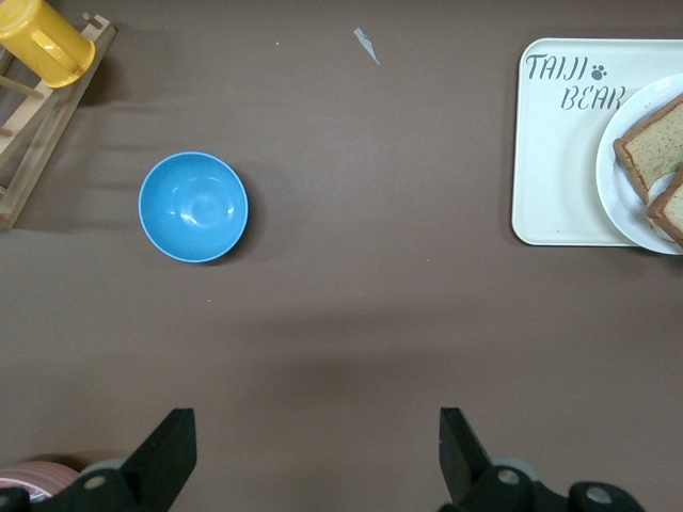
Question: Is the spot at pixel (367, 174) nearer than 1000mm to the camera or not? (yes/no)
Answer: yes

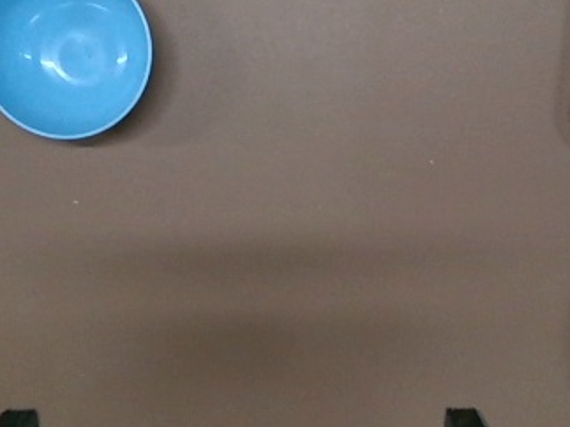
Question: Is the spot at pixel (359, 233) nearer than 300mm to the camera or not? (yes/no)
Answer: no

